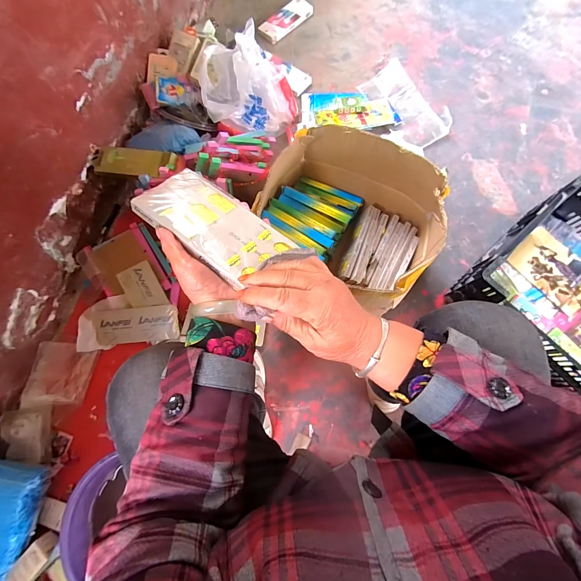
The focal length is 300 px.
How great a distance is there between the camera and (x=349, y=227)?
34.29 inches

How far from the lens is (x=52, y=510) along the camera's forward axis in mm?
704

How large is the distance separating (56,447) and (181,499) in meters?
0.729

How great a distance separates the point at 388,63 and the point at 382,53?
0.293ft

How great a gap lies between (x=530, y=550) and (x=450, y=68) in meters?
1.368

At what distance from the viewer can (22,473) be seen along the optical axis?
664mm

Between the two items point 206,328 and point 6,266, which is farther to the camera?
point 6,266

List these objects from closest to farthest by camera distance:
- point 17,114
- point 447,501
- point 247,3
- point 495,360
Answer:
point 447,501, point 495,360, point 17,114, point 247,3

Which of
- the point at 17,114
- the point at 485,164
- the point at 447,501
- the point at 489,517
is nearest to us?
the point at 489,517

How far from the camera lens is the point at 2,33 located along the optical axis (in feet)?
1.751

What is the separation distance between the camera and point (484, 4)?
45.53 inches

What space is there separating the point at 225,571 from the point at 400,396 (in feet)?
0.650

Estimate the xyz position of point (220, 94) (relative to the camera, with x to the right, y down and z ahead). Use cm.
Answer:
(-19.2, -53.9, 83.1)

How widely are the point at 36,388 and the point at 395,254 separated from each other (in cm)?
94.9

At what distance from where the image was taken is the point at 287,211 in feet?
2.433

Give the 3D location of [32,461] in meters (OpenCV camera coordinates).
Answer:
(-0.603, 0.400, 0.705)

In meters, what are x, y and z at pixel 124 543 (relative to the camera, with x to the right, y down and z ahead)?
(-0.129, 0.196, 0.234)

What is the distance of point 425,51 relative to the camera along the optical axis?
1.085 metres

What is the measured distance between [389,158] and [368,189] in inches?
5.09

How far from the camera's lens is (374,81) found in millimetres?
1033

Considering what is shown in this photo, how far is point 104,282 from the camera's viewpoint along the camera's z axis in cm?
80.9

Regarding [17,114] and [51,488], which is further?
[51,488]

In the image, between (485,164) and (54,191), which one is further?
(485,164)
